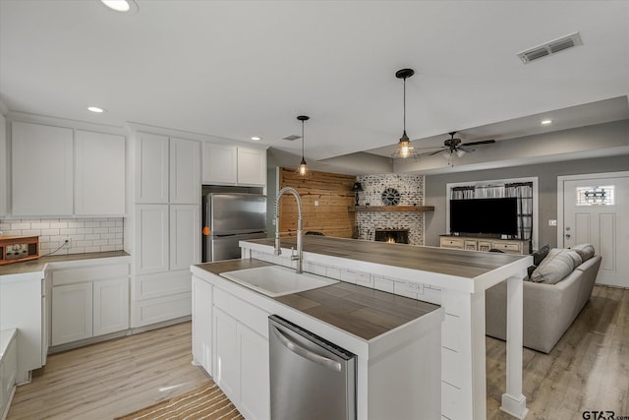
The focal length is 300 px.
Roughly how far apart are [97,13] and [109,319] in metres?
3.10

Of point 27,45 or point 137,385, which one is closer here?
point 27,45

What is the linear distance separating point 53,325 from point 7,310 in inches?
25.3

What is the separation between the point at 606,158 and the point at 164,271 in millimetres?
7414

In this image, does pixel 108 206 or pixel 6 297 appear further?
pixel 108 206

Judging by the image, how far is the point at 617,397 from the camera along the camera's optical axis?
7.28 feet

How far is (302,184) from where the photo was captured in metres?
6.70

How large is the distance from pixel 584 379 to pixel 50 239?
5467mm

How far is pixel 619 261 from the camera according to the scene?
207 inches

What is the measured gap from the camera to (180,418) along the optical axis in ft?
6.75

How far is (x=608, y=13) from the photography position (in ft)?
5.06

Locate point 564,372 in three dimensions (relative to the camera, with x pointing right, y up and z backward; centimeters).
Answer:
(218, -141, -258)

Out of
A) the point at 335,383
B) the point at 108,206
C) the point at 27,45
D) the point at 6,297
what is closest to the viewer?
the point at 335,383

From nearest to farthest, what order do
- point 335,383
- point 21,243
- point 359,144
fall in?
1. point 335,383
2. point 21,243
3. point 359,144

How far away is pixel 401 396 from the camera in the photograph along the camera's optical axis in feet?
4.35

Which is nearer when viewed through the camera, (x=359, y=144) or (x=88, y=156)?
(x=88, y=156)

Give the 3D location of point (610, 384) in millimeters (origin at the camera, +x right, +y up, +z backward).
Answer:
(2393, -1405, -2395)

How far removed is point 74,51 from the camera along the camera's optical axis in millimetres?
1887

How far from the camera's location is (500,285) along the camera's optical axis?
3.09m

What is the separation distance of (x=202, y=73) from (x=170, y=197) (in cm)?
197

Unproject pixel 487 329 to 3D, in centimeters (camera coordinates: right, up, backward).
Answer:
(193, -132, -329)

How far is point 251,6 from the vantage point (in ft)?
4.89

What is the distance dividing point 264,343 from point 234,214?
2532 mm
